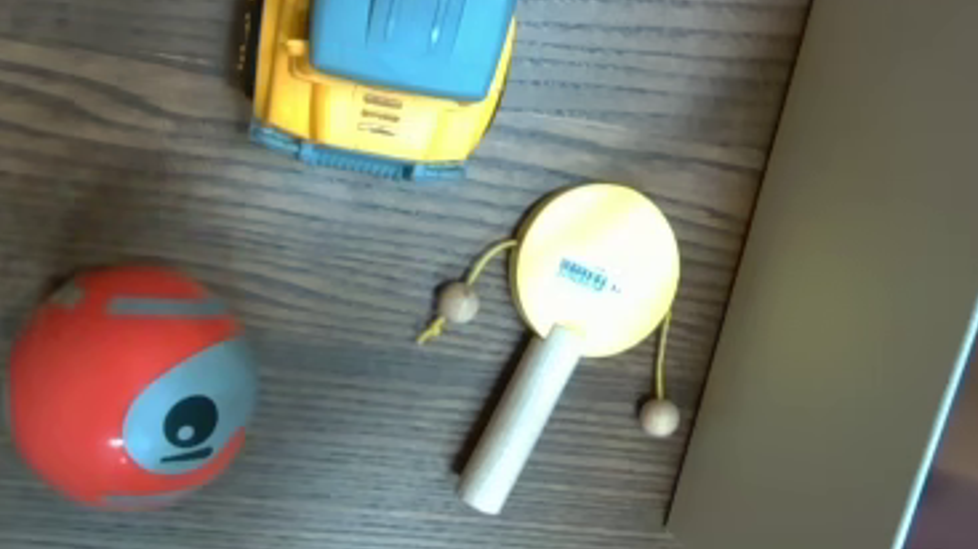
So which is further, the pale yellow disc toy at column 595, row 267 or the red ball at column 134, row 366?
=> The pale yellow disc toy.
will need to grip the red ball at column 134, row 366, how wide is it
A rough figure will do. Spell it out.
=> Fifty-three millimetres.
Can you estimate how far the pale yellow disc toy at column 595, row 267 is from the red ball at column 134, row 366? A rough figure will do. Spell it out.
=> One hundred thirty millimetres.
